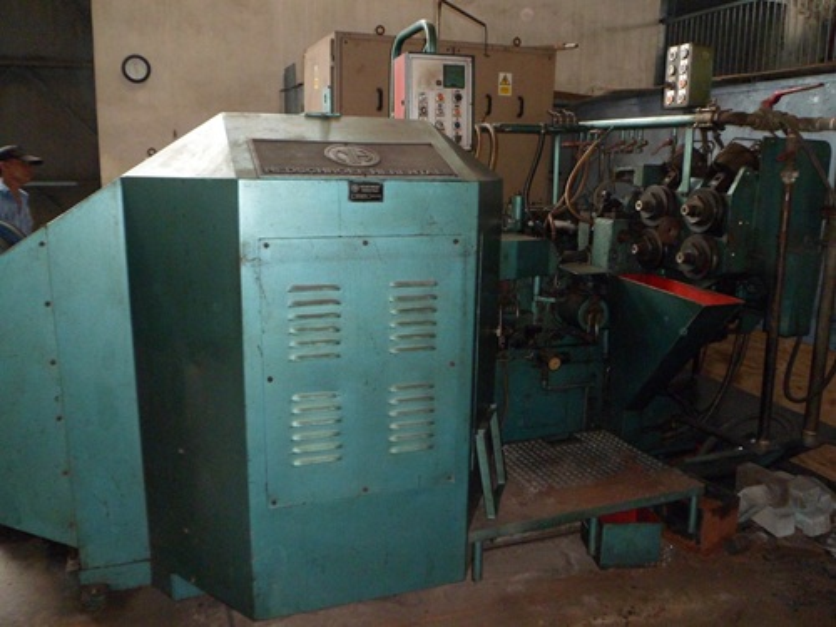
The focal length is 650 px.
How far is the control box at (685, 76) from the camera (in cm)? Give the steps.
Edges: (687, 42), (687, 109)
True size ≈ 29.9 cm
Apparent size = 109 - 42 = 67 px
Depth = focal length * true size / apparent size = 650 * 29.9 / 67 = 290.1 cm
